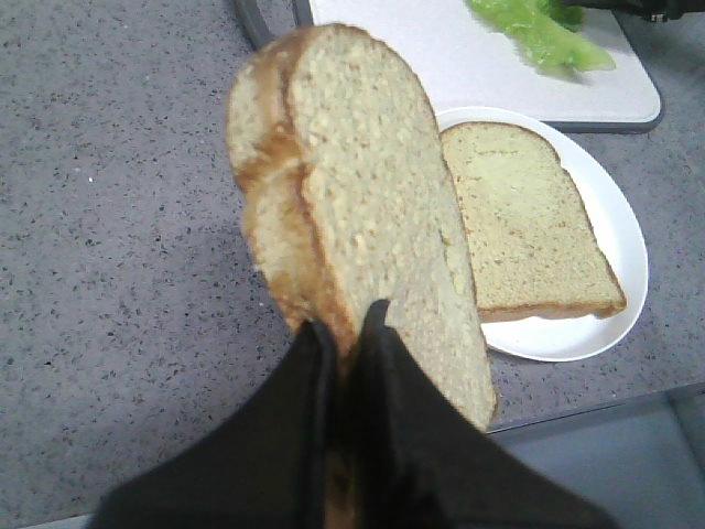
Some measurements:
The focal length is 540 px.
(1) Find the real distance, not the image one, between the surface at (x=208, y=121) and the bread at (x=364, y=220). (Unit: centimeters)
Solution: ~24.2cm.
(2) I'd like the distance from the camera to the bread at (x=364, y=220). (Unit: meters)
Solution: ~0.130m.
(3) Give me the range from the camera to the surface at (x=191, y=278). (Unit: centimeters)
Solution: ~29.0cm.
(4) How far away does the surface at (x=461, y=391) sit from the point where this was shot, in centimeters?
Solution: ~16.5cm.
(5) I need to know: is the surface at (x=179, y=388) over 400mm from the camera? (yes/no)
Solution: No.
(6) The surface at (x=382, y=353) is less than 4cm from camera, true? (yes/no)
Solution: No.
